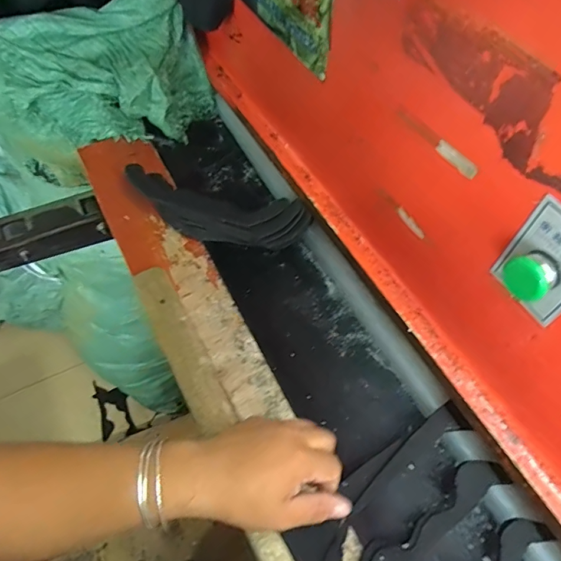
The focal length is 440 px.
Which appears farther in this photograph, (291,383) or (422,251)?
(291,383)

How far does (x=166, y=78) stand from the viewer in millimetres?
686

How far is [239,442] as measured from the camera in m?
0.36

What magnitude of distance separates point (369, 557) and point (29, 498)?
297mm

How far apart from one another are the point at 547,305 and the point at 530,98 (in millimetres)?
149

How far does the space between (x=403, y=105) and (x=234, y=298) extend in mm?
314

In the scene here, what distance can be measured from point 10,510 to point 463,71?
0.45 metres

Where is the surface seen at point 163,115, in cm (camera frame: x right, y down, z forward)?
(-18.2, -25.7, 68.9)

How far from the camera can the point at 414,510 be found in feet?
1.50

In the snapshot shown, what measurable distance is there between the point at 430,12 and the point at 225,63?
474 mm

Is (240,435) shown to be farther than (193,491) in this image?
Yes

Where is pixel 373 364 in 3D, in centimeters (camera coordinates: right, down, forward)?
(11.8, 10.7, 55.0)

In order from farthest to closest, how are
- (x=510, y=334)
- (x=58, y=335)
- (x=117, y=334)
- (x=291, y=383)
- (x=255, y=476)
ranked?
1. (x=58, y=335)
2. (x=117, y=334)
3. (x=291, y=383)
4. (x=510, y=334)
5. (x=255, y=476)

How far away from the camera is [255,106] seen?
677 mm

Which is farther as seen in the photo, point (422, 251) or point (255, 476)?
point (422, 251)

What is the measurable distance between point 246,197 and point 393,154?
30.7 cm

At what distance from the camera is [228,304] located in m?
0.57

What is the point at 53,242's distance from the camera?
675 millimetres

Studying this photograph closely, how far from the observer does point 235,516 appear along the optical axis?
0.33 m

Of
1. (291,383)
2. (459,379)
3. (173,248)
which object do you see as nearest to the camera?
(459,379)

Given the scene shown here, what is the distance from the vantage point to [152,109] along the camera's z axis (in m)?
0.68

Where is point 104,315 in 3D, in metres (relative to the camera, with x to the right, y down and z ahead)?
(-0.428, 0.087, 1.089)

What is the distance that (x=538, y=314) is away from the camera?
0.33 m
